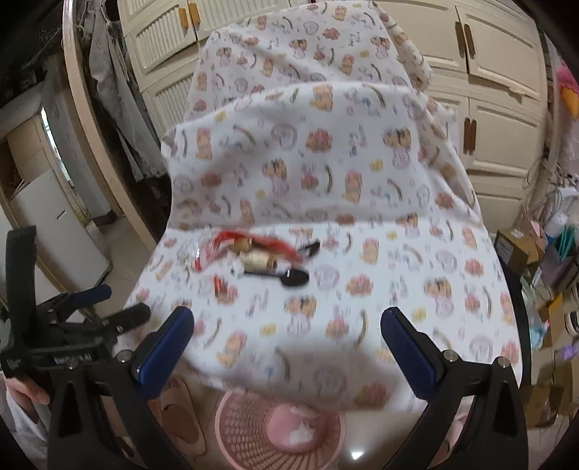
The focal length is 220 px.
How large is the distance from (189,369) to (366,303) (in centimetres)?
22.2

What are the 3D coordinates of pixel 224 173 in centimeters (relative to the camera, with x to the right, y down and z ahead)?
(-9.2, -10.2, 30.1)

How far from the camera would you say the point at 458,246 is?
0.819 feet

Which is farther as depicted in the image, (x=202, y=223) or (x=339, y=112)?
(x=202, y=223)

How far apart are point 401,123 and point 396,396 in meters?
0.29

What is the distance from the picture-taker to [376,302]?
0.745 ft

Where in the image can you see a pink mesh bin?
(279, 430)

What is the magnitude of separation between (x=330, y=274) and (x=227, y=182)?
0.20 meters

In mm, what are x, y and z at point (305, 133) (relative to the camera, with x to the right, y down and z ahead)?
(21, -133, 242)

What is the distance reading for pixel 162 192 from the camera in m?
0.90

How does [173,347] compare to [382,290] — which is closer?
[173,347]

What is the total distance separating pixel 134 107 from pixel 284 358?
760 millimetres

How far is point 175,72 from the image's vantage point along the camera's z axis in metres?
0.42

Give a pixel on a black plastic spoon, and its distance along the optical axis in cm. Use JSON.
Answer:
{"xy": [290, 278], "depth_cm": 26.8}

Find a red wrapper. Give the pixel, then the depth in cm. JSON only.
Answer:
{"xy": [253, 240], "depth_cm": 28.5}

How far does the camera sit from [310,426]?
421 millimetres

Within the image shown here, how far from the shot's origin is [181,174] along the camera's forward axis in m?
0.29

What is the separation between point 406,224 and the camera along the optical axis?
0.30 metres

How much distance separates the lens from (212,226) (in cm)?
40.4

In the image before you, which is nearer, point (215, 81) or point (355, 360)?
point (355, 360)
